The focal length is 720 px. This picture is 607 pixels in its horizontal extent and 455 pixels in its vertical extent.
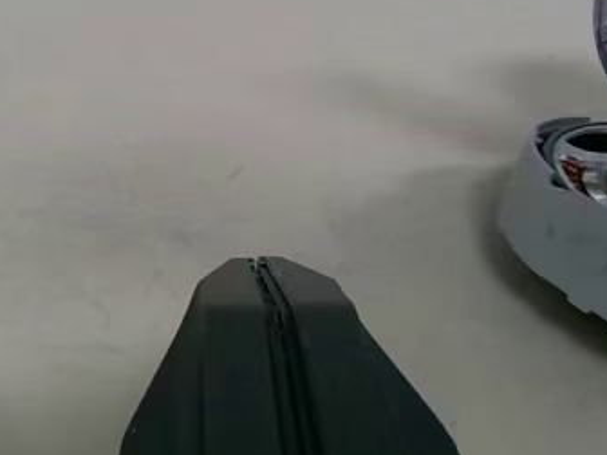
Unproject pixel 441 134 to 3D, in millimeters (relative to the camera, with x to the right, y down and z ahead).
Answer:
(46, -32, 252)

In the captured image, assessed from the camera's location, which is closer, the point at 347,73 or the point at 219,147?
the point at 219,147

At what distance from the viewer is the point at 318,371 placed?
7.0 cm

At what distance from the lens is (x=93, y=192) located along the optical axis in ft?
0.674

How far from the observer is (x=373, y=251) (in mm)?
207

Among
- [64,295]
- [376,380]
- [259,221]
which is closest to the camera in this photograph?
[376,380]

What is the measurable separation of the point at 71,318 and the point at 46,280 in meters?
0.015

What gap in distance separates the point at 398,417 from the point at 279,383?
1.1 cm

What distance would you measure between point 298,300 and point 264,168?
0.147m

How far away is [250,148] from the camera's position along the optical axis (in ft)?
0.753

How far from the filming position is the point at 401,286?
20.0 cm

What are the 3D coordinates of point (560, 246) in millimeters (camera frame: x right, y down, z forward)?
(62, 5, 184)

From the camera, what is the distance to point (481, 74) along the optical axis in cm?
28.3

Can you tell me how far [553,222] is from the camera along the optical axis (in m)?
0.184

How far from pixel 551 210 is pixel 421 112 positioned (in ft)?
0.281

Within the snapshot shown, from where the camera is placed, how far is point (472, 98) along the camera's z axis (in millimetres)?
271

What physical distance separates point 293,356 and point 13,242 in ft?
0.464

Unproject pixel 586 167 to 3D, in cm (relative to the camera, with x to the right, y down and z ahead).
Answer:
(7.1, -1.6, 19.3)

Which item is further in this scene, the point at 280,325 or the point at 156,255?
the point at 156,255

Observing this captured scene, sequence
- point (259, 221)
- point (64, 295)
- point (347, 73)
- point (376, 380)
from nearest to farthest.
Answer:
point (376, 380), point (64, 295), point (259, 221), point (347, 73)

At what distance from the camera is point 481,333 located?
0.193 meters

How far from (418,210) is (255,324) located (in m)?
0.153

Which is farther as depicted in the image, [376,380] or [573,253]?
[573,253]
